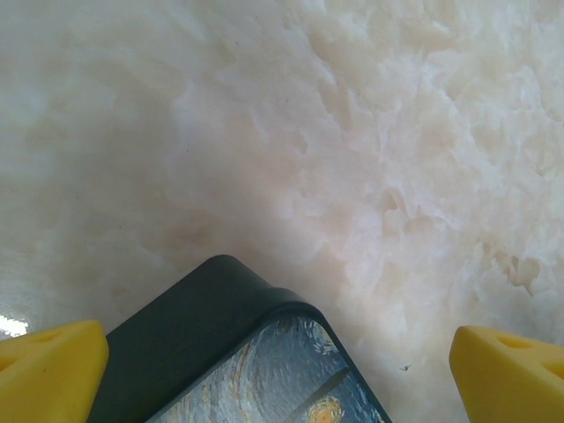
The scene depth at point (x=121, y=17) is 13.6 centimetres.
Along the camera's viewing axis, point (x=485, y=203) is 23.7 centimetres out.
Of point (x=342, y=46) and point (x=146, y=331), the one sitting further away is point (x=342, y=46).
Along the camera's viewing axis, point (x=324, y=189) is 18.3 centimetres out.
From the viewpoint of this photo, point (x=241, y=118) is 16.1 centimetres away.
From the lens, point (x=378, y=196) is about 19.9 centimetres away.
